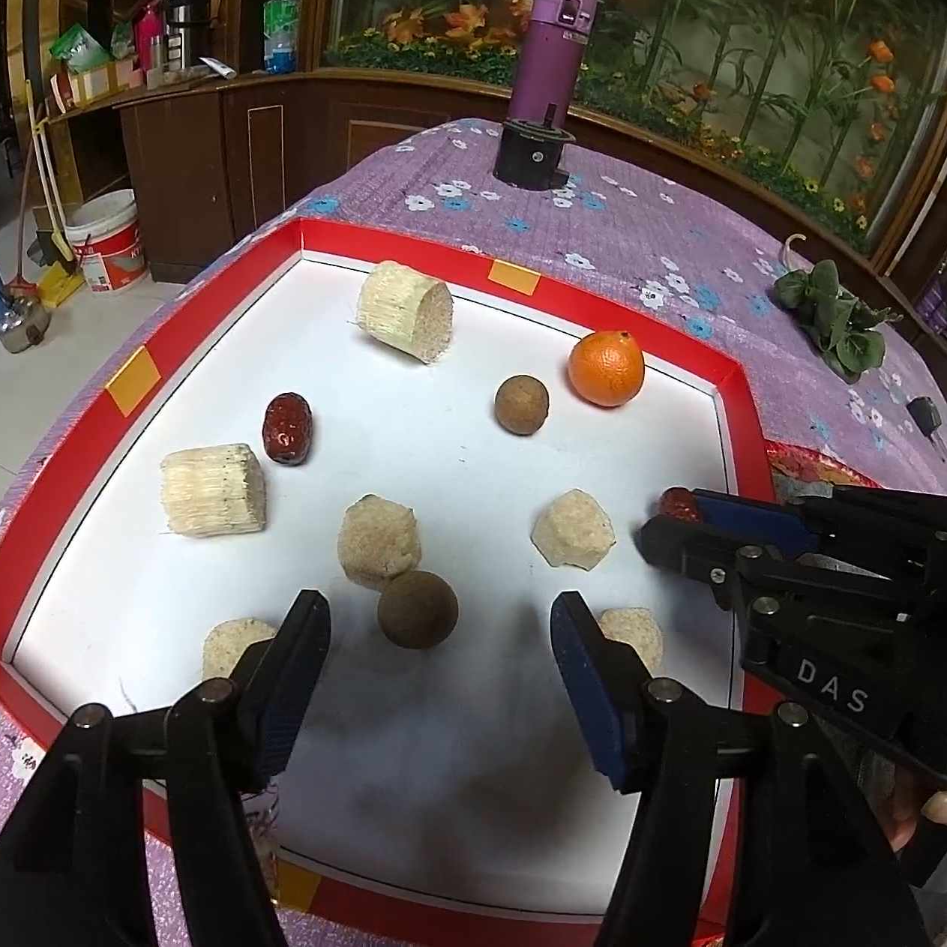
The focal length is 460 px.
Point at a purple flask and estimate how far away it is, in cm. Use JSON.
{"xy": [551, 88], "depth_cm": 33.3}
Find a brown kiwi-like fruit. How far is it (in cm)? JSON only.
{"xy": [418, 603], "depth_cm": 11.9}
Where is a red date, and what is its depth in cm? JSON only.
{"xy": [289, 417], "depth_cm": 15.2}
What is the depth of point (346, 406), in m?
0.178
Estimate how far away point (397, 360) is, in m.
0.197
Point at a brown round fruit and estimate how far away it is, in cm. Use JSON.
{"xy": [522, 400], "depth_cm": 16.8}
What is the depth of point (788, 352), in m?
0.287
